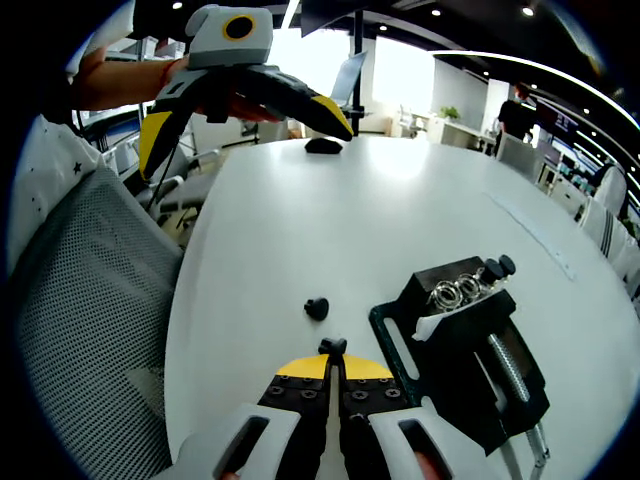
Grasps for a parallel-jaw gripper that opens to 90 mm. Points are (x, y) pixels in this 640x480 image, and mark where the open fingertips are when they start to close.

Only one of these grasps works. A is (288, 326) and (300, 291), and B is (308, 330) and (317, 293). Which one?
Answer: B

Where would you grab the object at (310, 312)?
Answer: [[316, 332], [317, 293]]

